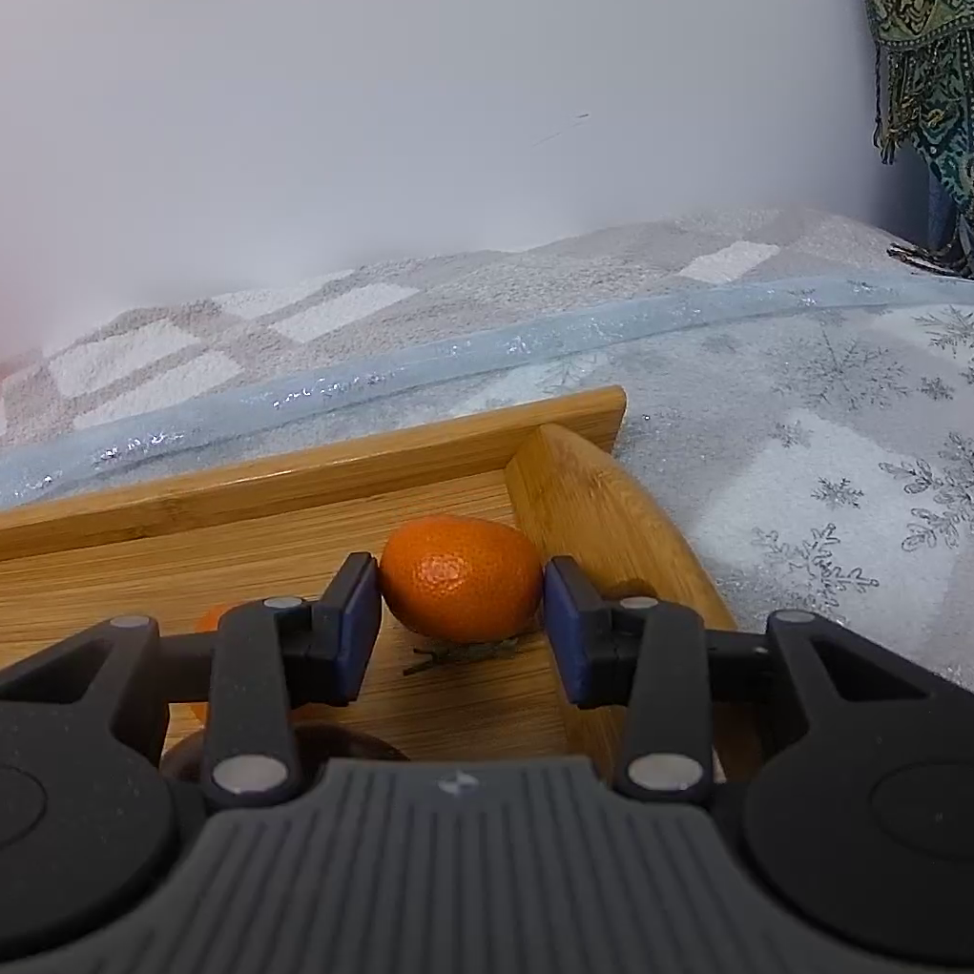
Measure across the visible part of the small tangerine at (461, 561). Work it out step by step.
Actual size ≈ 2.6 cm
Edge pixels: (461, 516), (461, 645)
Size in pixels = 645 − 516 = 129 px
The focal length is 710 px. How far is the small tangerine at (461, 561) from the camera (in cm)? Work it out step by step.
Distance from the camera = focal length × actual size / size in pixels = 710 × 2.6 / 129 = 14.3 cm
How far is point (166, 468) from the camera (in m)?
0.287
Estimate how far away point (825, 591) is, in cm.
17.6
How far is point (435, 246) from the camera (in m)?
0.515
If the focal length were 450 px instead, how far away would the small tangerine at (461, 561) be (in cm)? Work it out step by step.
Distance from the camera = focal length × actual size / size in pixels = 450 × 2.6 / 129 = 9.1 cm
